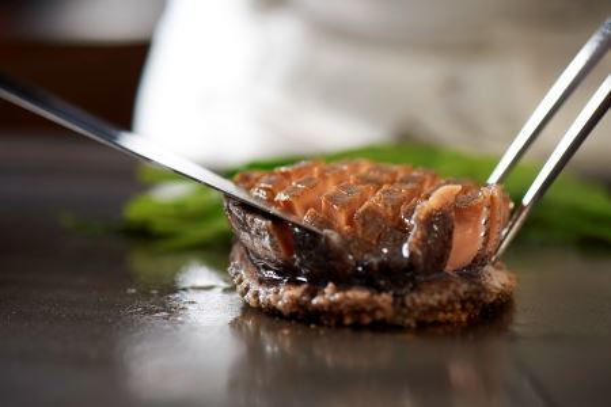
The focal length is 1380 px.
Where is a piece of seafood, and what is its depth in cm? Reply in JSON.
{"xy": [369, 244], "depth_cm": 39.4}
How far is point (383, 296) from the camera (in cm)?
38.7
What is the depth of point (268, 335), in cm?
38.5
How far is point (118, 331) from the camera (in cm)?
38.9
